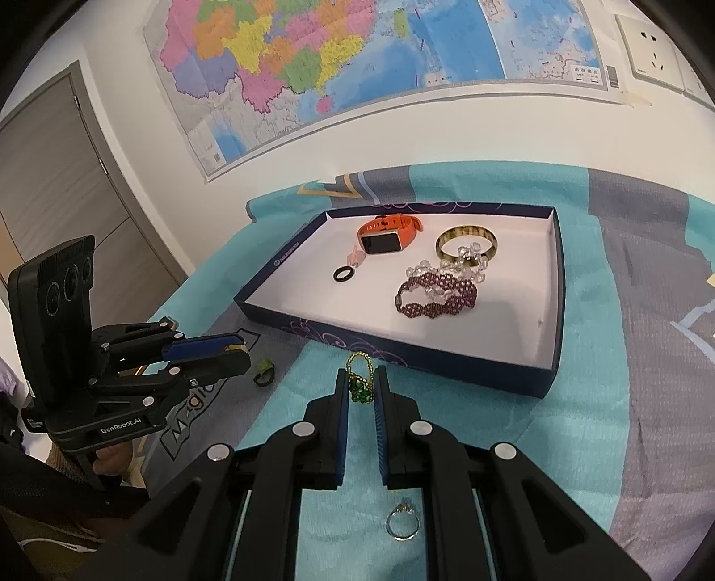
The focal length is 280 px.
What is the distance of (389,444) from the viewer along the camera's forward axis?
76 millimetres

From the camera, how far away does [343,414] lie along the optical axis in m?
0.089

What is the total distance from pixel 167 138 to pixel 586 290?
1065mm

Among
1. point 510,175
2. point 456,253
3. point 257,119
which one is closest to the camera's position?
point 456,253

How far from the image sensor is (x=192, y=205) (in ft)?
2.685

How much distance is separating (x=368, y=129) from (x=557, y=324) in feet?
1.225

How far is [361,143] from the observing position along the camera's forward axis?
379 mm

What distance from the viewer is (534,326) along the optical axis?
0.167 metres

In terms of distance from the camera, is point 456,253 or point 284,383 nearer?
point 284,383

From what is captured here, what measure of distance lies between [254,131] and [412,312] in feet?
1.674

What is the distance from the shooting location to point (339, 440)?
78mm

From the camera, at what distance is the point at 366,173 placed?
404mm

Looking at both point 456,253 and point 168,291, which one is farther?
point 168,291

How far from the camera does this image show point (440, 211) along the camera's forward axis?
282mm

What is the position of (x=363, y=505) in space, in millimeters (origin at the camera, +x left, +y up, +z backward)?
(-2, -111, -126)

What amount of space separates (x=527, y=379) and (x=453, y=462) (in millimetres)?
90

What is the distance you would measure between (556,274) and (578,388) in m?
0.097

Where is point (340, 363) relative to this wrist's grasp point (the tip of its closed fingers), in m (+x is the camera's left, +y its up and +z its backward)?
(0.015, -0.005, -0.081)

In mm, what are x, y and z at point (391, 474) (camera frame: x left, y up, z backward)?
(-9, -47, -67)

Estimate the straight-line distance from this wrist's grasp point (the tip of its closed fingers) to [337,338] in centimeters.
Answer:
7.8

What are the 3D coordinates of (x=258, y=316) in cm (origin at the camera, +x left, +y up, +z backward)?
(10.4, -0.7, -26.8)

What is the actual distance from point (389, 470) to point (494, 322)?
0.151m

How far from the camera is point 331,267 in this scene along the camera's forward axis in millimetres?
308

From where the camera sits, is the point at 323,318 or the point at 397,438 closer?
the point at 397,438

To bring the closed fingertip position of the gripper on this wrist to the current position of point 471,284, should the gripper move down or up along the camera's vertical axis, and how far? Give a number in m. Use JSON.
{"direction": "up", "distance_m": 0.056}

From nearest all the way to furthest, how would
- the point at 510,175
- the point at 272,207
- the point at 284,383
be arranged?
1. the point at 284,383
2. the point at 510,175
3. the point at 272,207

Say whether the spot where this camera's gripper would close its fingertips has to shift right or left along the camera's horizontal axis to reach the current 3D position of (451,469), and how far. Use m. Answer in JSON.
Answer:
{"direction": "right", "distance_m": 0.023}
